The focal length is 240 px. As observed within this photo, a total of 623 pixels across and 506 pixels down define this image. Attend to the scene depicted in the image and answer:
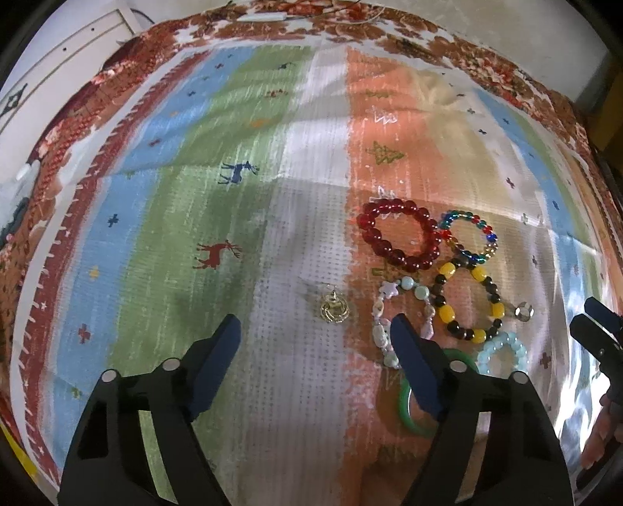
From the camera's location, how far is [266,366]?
0.14 metres

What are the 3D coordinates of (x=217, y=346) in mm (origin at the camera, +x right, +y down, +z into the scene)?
(-40, 36, 86)

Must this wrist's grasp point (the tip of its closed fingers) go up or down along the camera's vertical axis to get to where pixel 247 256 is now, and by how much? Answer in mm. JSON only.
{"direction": "up", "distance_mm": 35}

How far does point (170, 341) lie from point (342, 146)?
23.3 centimetres

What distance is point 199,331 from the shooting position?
0.14 meters

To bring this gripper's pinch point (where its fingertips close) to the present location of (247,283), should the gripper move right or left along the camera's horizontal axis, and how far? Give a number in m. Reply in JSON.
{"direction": "left", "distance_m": 0.047}

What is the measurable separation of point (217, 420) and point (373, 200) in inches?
8.31

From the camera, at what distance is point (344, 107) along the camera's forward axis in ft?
0.84

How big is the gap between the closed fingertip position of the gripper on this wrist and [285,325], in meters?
0.03

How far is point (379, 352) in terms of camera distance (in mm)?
150

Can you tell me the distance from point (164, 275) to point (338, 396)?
15.3 cm

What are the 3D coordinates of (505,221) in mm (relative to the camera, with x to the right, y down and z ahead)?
(215, -40, 207)

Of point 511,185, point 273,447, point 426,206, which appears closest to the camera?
point 273,447

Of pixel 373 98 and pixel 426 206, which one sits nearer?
pixel 426 206

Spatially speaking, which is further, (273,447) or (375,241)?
(375,241)

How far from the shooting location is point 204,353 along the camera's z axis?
0.260 feet

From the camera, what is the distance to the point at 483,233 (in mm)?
199

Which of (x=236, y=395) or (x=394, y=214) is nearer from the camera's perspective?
(x=236, y=395)

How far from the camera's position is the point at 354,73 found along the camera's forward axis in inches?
11.77

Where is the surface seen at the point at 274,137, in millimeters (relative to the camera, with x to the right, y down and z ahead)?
(-42, -122, 220)

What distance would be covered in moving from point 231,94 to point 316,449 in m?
0.39

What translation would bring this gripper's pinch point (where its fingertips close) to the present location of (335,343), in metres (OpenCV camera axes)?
(0.014, 0.022, 0.020)

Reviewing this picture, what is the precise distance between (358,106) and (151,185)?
258 mm

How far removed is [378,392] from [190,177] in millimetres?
237

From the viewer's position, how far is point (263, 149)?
0.696 feet

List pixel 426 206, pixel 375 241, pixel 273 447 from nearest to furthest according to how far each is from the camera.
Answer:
pixel 273 447 < pixel 375 241 < pixel 426 206

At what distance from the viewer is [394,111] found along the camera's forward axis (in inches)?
10.38
